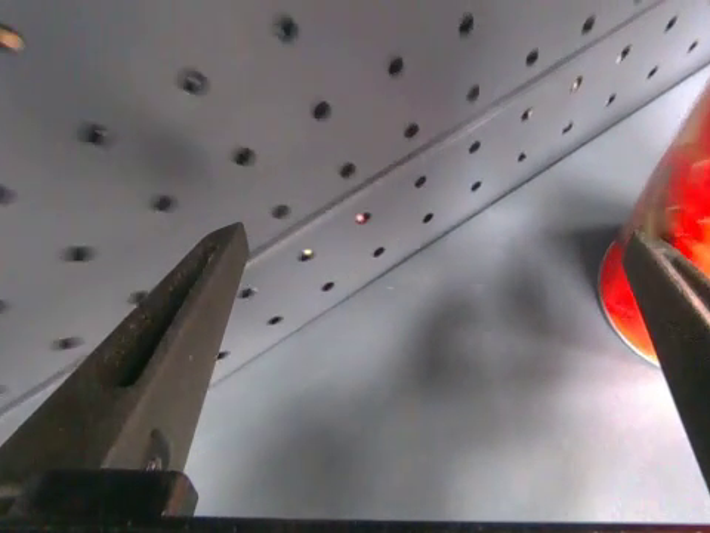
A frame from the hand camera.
Of the spot at pixel (133, 356) and the spot at pixel (194, 224), the more remote from the camera is the spot at pixel (194, 224).
From where the picture was taken, the spot at pixel (144, 356) is about 9 cm away.
The spot at pixel (482, 280) sits 19 cm from the camera.
Of the spot at pixel (283, 105) and the spot at pixel (707, 458), the camera is closer to the spot at pixel (707, 458).
The spot at pixel (656, 378) is at a depth of 16 cm.
The estimated distance from the spot at pixel (194, 224) to the spot at pixel (283, 105) is 4 cm.
